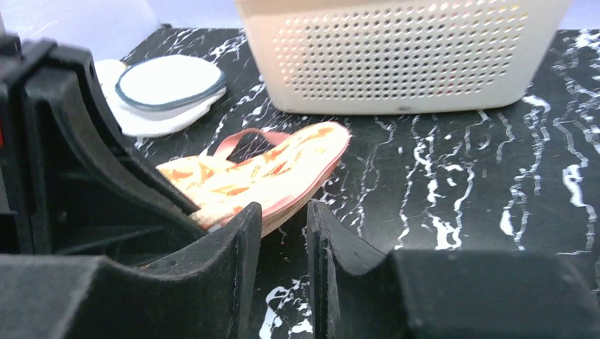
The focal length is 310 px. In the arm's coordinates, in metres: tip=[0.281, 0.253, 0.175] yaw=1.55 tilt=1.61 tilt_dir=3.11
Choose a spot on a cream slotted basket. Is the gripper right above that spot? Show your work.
Cream slotted basket: at (356, 56)
Spot straight below the gripper: (329, 311)
Offset right in the image: about 0.063 m
Offset up in the image: about 0.232 m
Image right, in the arm's axes = (cos(yaw), sin(yaw)) = (cos(1.55), sin(1.55)) = (0.021, 1.000)
Image up, in the arm's axes = (-sin(yaw), cos(yaw)) = (-1.000, 0.021)
Move = offset right * image right + offset up * image up = 0.063 * (0.021, 1.000) + 0.232 * (-1.000, 0.021) = (-0.231, 0.068) m
Goal = tip + move = (0.281, 0.253) + (-0.231, 0.068) = (0.050, 0.321) m
Length of the move = sqrt((-0.231)^2 + 0.068^2) = 0.241 m
Lined up (within 0.02 m)? 0.241 >= 0.02, so no
